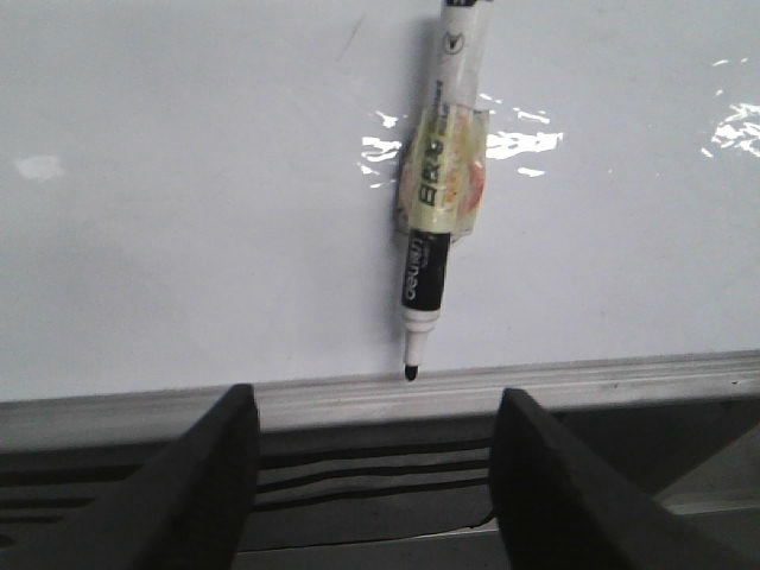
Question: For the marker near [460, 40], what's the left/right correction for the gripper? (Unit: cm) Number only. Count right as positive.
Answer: 2.7

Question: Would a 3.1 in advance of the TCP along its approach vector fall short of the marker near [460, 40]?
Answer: yep

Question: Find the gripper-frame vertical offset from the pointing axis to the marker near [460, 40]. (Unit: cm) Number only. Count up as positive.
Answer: 7.2

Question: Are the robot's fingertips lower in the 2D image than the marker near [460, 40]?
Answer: yep

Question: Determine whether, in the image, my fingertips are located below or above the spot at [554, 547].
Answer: above

